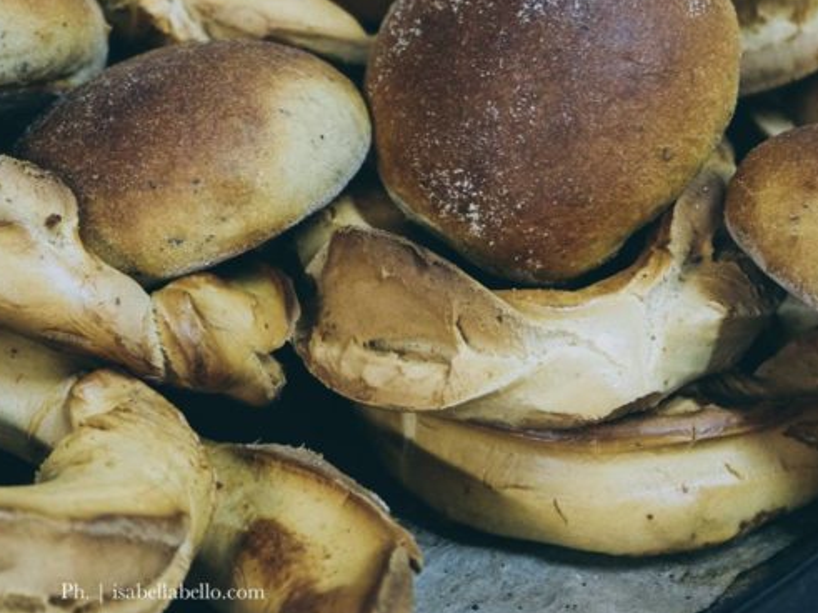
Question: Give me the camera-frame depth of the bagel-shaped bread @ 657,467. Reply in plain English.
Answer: Looking through the camera, the bagel-shaped bread @ 657,467 is about 56.8 centimeters away.

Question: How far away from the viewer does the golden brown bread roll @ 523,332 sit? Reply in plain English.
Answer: The distance between the lens and the golden brown bread roll @ 523,332 is 56.3 centimeters.

